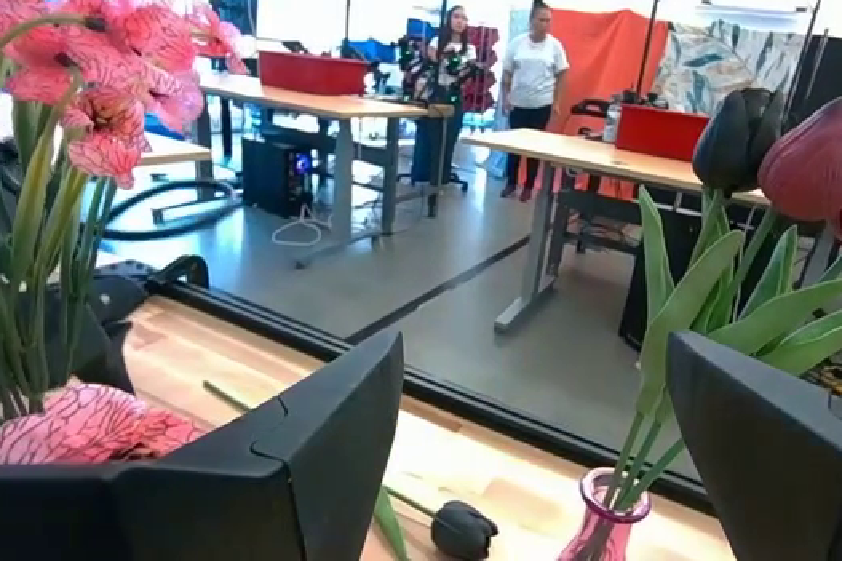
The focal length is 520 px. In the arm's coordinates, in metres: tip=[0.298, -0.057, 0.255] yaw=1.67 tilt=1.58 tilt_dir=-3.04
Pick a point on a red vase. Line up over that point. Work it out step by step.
Red vase: at (599, 536)
Spot straight below the gripper: below the image
Offset right in the image ≈ 0.058 m
Offset up in the image ≈ 0.096 m
Image right, in the arm's axes = (cos(yaw), sin(yaw)) = (cos(1.67), sin(1.67)) = (-0.099, 0.995)
Image up, in the arm's axes = (-sin(yaw), cos(yaw)) = (-0.995, -0.099)
Move = offset right × image right + offset up × image up = 0.058 × (-0.099, 0.995) + 0.096 × (-0.995, -0.099) = (-0.101, 0.048) m
New position = tip + move = (0.298, -0.057) + (-0.101, 0.048) = (0.197, -0.009) m
Length of the move = √((-0.101)² + 0.048²) = 0.112 m
Lined up to begin with (within 0.02 m)? 0.112 ≥ 0.02, so no
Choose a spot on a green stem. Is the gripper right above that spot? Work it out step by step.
Green stem: at (638, 417)
Spot straight below the gripper: below the image
Offset right in the image ≈ 0.073 m
Offset up in the image ≈ 0.124 m
Image right, in the arm's axes = (cos(yaw), sin(yaw)) = (cos(1.67), sin(1.67)) = (-0.099, 0.995)
Image up, in the arm's axes = (-sin(yaw), cos(yaw)) = (-0.995, -0.099)
Move = offset right × image right + offset up × image up = 0.073 × (-0.099, 0.995) + 0.124 × (-0.995, -0.099) = (-0.131, 0.060) m
New position = tip + move = (0.298, -0.057) + (-0.131, 0.060) = (0.167, 0.003) m
Length of the move = √((-0.131)² + 0.060²) = 0.144 m
Lined up (within 0.02 m)? 0.144 ≥ 0.02, so no
